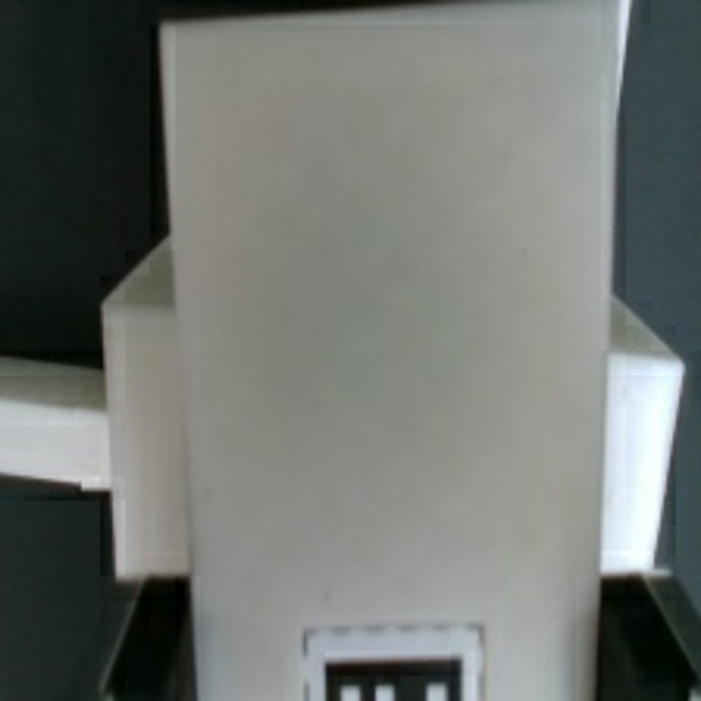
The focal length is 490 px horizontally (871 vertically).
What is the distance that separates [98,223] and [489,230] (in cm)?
21.1

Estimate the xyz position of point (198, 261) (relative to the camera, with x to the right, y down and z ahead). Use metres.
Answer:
(-0.023, -0.007, 0.071)

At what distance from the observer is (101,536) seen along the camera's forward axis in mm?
251

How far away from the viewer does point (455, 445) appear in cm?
7.5

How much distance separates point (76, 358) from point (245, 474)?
20.2 centimetres

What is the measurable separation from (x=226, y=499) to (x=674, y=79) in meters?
0.234

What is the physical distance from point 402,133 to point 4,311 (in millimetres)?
237

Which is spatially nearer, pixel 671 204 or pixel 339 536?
pixel 339 536

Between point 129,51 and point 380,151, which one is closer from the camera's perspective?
point 380,151

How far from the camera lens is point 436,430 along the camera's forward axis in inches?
2.92

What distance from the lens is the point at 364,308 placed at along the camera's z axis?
7.2 centimetres

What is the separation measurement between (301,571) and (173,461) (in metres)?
0.049

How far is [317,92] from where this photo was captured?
0.224 feet

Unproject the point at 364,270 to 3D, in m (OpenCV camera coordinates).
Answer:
(0.001, -0.006, 0.071)

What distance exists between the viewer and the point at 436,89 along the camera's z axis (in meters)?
0.068

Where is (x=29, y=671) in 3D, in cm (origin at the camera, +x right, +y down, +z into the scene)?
(-17.1, 9.7, 26.0)

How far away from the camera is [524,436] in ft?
0.245

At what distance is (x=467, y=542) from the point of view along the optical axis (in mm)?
76

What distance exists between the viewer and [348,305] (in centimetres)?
7.2

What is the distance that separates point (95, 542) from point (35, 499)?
30 mm

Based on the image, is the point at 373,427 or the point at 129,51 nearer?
the point at 373,427
